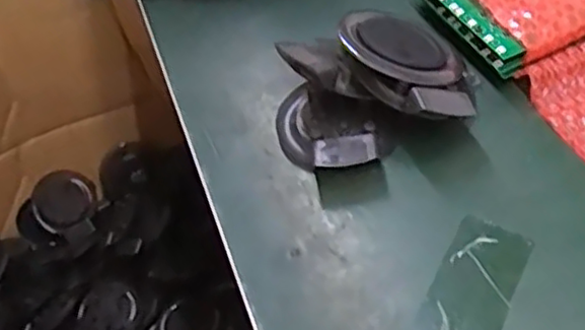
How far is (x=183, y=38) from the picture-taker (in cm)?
57.6

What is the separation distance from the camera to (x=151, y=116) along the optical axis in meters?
1.031

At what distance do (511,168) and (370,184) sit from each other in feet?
0.298

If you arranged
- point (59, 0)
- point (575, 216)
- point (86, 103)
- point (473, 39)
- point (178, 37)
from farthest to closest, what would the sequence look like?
point (86, 103), point (59, 0), point (178, 37), point (473, 39), point (575, 216)

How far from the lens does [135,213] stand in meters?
1.030

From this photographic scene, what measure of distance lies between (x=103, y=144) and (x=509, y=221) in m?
0.770

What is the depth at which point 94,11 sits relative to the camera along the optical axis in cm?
91.8

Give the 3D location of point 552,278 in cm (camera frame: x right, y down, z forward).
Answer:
(14.3, 6.3, 36.9)

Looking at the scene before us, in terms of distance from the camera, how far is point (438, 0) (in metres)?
0.504

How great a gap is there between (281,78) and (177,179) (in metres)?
0.550

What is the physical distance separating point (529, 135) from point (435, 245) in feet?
0.364

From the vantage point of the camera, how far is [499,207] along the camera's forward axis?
15.98 inches

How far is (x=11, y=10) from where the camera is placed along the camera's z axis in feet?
2.863

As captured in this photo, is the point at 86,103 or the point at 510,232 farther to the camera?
the point at 86,103

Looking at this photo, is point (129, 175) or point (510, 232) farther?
point (129, 175)

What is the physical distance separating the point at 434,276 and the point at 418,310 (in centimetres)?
2.4

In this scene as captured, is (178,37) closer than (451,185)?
No

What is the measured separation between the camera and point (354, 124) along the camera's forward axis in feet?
1.494

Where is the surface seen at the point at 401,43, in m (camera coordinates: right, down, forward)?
(0.076, -0.085, 0.469)

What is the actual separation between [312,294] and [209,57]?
0.806 ft

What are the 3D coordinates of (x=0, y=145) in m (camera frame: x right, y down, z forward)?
(-0.402, -0.028, 1.012)

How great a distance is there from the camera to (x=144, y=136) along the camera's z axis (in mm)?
1054

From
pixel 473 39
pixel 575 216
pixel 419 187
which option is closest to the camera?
pixel 575 216
